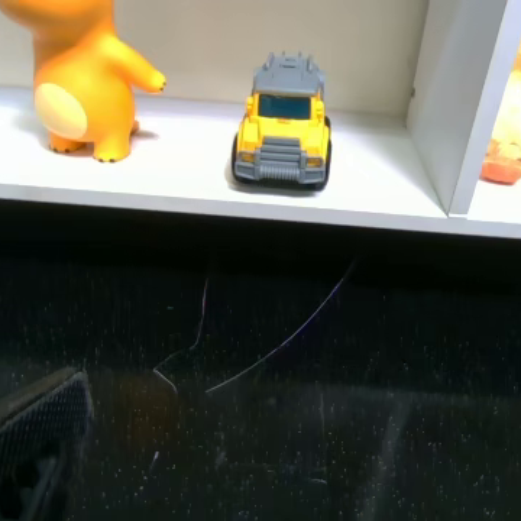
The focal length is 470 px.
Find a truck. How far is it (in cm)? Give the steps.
Pixel: (282, 146)
Opposite edges: (244, 115), (331, 124)
Apparent size = √((331 − 244)² + (124 − 115)²) = 87 px
Real size ≈ 5.4 cm
Distance = focal length × real size / apparent size = 470 × 5.4 / 87 = 29.2 cm
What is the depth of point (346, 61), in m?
0.422
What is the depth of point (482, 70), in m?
0.253
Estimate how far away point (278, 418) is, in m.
0.272
